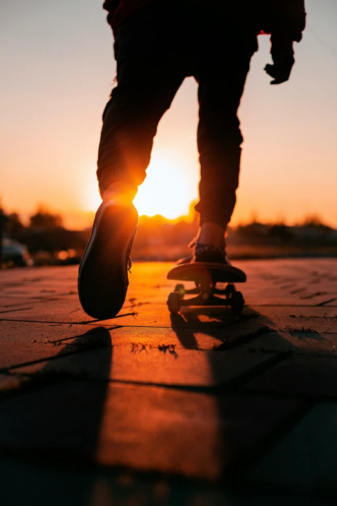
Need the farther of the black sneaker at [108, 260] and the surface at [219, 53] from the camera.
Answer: surface at [219, 53]
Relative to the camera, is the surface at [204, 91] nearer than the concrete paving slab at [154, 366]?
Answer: No
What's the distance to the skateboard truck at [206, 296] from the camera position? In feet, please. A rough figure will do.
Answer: 7
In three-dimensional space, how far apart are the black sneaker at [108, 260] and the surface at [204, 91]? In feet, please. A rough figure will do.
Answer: 2
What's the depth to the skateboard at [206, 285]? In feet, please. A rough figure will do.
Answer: 7
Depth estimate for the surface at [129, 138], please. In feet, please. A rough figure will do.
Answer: 6
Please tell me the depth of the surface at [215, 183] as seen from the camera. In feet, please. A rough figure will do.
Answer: 7
